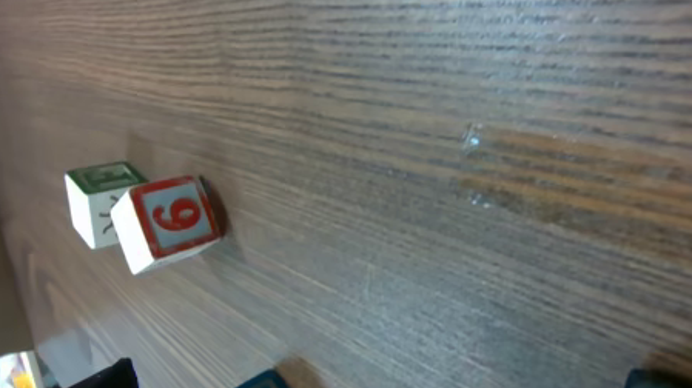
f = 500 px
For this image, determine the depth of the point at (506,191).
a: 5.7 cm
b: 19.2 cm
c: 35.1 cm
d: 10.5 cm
d
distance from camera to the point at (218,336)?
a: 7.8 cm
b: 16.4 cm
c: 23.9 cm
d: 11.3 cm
c
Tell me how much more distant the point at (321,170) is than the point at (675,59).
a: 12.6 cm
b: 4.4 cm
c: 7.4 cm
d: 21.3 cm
c
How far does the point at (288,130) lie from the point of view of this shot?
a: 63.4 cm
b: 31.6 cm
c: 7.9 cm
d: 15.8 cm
d
